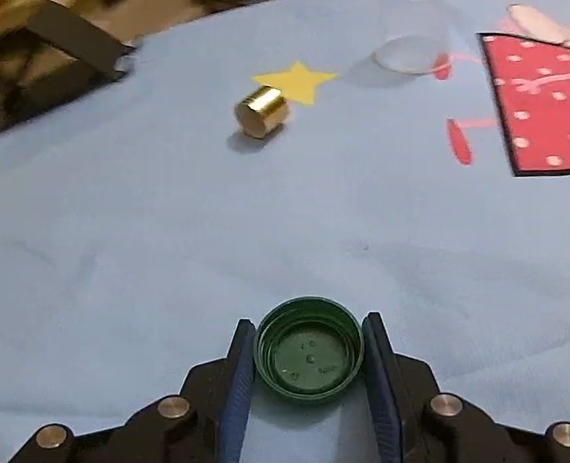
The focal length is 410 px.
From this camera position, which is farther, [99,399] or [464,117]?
[464,117]

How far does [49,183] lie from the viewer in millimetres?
219

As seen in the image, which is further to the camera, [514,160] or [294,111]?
[294,111]

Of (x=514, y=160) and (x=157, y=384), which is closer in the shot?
(x=157, y=384)

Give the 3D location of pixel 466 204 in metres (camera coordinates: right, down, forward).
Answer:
(0.070, -0.010, 0.148)

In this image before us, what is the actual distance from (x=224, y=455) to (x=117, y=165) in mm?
180

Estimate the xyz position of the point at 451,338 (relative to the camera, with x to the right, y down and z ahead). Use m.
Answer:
(0.052, 0.034, 0.118)

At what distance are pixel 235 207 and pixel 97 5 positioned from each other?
4.154 ft

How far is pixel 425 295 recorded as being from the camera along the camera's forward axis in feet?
0.424

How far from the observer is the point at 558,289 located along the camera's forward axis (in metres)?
0.117

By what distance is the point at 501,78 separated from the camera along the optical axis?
0.190 metres

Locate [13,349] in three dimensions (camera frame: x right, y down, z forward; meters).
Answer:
(-0.123, 0.053, 0.150)

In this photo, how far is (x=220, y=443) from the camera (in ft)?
0.240

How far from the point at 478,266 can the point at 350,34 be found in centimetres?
18.8

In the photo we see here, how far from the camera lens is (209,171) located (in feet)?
0.623

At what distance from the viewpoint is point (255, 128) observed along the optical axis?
0.630 ft

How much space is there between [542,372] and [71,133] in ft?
0.956

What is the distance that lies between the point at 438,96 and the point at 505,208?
78mm

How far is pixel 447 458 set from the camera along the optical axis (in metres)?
0.064

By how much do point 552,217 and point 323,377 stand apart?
0.349 feet

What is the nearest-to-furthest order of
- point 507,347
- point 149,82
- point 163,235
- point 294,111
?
1. point 507,347
2. point 163,235
3. point 294,111
4. point 149,82

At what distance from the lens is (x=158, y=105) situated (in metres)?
0.241

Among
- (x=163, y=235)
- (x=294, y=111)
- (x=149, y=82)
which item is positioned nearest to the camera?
(x=163, y=235)
